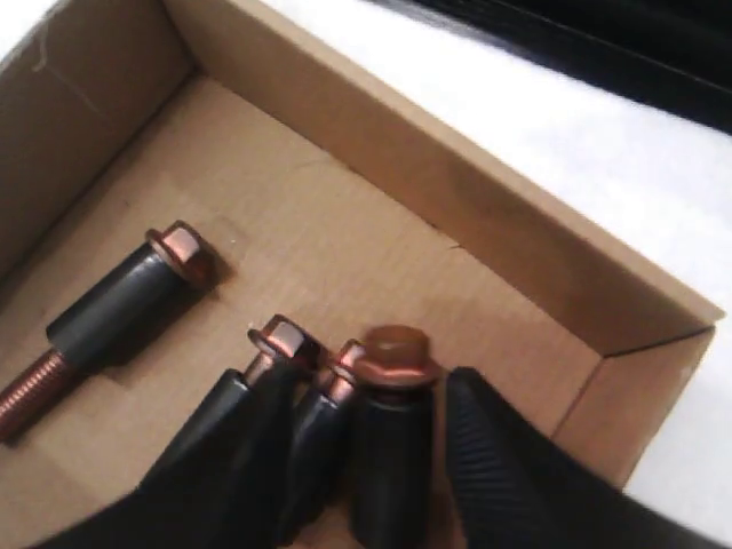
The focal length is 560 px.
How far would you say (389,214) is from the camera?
176 mm

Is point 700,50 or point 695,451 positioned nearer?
point 695,451

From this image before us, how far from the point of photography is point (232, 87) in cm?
18.5

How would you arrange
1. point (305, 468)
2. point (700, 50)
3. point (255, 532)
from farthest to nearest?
point (700, 50) → point (305, 468) → point (255, 532)

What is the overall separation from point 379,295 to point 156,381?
7.0 cm

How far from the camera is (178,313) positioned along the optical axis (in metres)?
0.168

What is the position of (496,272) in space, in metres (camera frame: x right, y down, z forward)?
(0.038, 0.007, 0.168)

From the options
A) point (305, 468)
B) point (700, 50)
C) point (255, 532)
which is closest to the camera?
point (255, 532)

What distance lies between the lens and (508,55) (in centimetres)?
19.0

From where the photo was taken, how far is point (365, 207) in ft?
0.584

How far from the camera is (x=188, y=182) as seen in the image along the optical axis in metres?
0.181

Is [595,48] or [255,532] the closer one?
[255,532]

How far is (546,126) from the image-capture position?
18.2cm

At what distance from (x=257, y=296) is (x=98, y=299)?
0.141 ft

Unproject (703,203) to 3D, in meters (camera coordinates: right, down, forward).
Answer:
(0.102, -0.014, 0.173)

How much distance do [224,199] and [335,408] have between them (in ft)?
0.256

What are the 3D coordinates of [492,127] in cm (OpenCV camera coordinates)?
(4.0, -4.0, 18.4)

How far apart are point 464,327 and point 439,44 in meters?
0.098

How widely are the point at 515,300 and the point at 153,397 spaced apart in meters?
0.110

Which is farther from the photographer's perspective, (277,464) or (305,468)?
(305,468)

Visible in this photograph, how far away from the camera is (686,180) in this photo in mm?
174

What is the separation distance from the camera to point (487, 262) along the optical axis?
0.548 ft

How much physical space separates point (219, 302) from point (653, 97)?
15.2 centimetres
